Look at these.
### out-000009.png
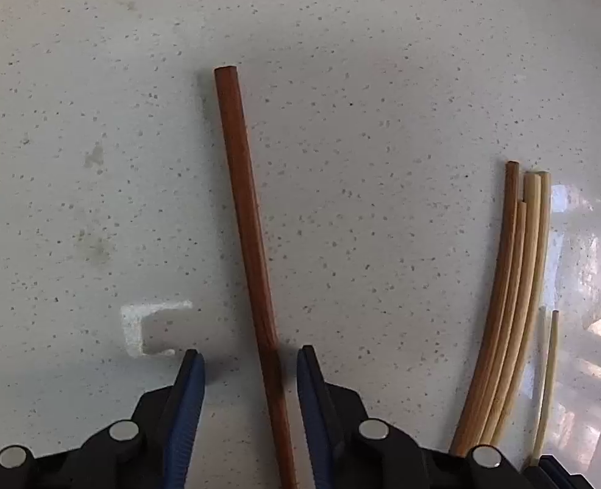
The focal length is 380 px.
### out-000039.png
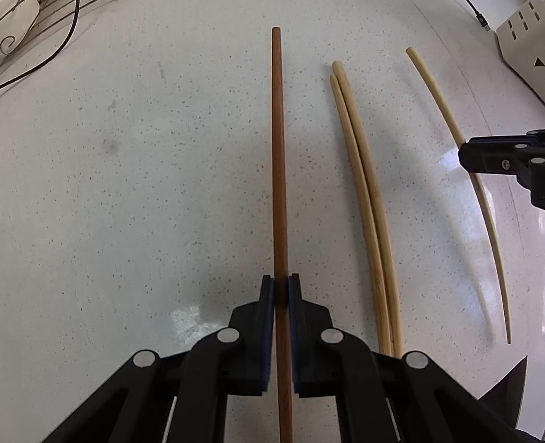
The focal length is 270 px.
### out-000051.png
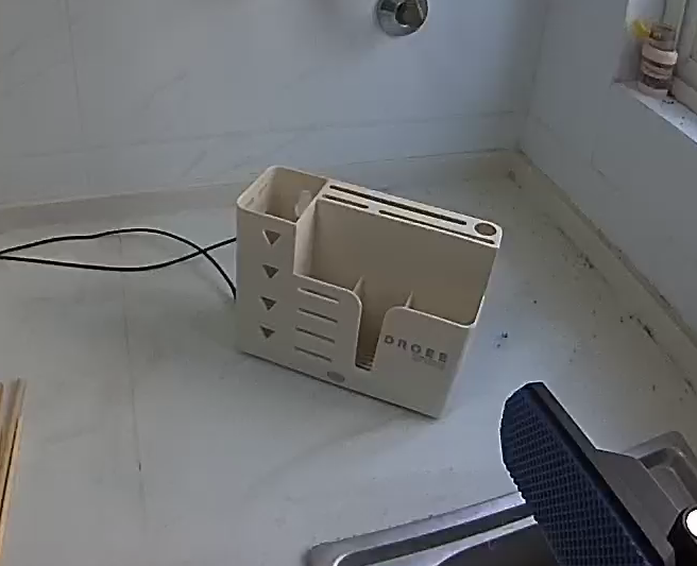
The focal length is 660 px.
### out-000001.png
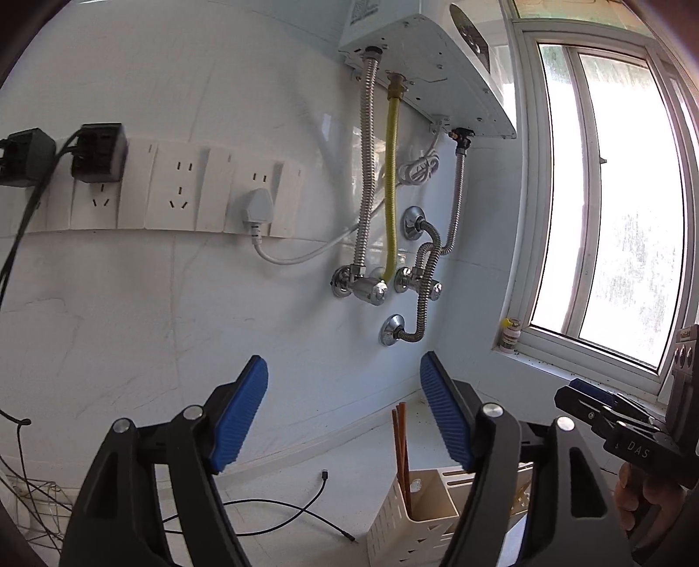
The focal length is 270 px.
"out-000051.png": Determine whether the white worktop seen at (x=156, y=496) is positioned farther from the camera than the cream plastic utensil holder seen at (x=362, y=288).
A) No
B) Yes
A) No
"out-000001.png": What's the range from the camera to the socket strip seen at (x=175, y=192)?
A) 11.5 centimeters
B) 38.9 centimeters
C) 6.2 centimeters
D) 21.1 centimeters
D) 21.1 centimeters
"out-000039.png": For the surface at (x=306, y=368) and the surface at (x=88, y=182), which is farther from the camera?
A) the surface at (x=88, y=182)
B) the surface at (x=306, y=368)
A) the surface at (x=88, y=182)
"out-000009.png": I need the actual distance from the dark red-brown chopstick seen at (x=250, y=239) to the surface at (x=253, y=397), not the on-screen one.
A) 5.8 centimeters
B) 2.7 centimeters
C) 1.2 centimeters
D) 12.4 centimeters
A) 5.8 centimeters
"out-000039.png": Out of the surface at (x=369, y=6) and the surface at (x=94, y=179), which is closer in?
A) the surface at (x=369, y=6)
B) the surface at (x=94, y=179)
B) the surface at (x=94, y=179)
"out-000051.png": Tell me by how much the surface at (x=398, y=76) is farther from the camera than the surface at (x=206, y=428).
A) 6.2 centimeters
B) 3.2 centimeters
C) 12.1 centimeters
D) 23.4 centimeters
D) 23.4 centimeters
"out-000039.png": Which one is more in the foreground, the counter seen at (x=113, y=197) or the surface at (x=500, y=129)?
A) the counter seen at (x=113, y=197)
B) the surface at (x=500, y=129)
A) the counter seen at (x=113, y=197)
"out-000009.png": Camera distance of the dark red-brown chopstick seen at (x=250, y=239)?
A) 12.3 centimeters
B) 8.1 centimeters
A) 12.3 centimeters
